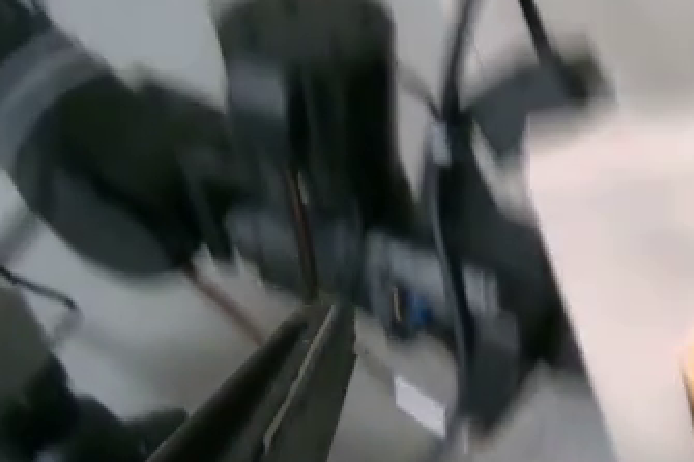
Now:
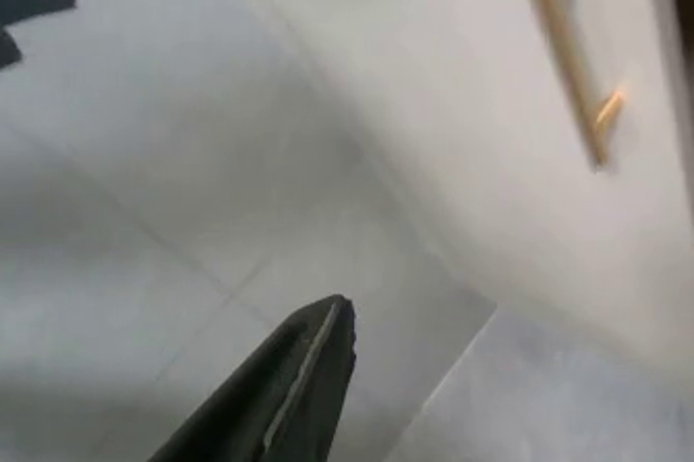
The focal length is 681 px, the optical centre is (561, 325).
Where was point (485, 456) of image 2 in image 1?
out of view
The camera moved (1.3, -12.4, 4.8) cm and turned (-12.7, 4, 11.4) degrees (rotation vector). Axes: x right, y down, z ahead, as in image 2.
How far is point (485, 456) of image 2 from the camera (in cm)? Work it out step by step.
Match in image 1: out of view, so can't triangulate
Depth by eye ≈ 95.4 cm
